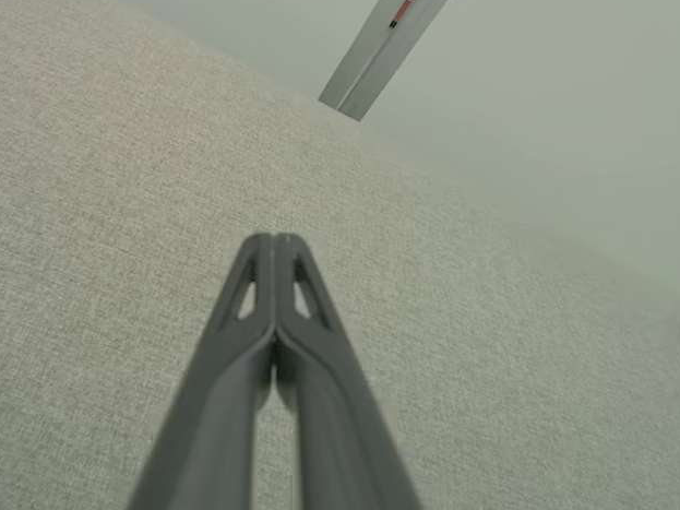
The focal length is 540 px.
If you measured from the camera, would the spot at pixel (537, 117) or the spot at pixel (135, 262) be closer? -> The spot at pixel (135, 262)
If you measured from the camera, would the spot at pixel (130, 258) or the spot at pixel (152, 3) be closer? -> The spot at pixel (130, 258)
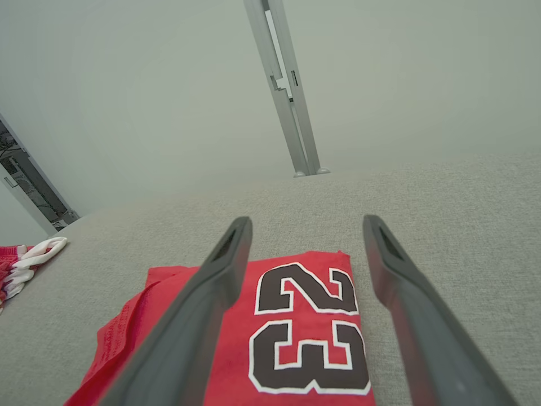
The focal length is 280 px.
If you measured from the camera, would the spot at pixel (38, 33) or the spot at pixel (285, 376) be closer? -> The spot at pixel (285, 376)
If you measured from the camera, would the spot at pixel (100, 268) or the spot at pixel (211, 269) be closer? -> The spot at pixel (211, 269)
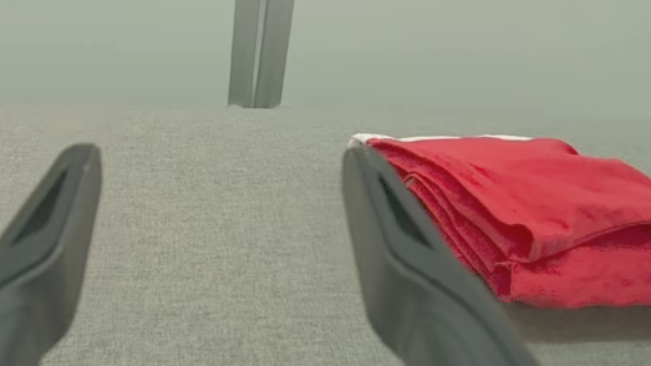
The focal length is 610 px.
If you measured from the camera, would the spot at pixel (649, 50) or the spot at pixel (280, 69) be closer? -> The spot at pixel (280, 69)
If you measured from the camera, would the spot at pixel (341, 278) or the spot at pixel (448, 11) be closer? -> The spot at pixel (341, 278)
